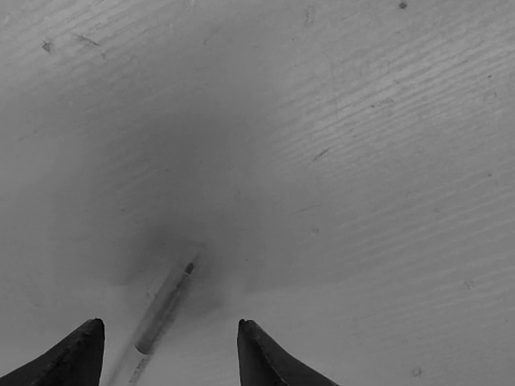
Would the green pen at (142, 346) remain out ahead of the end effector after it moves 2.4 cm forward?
No
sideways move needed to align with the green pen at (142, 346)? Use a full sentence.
The sideways correction needed to align the end effector with the green pen at (142, 346) is 1.7 cm to the left.
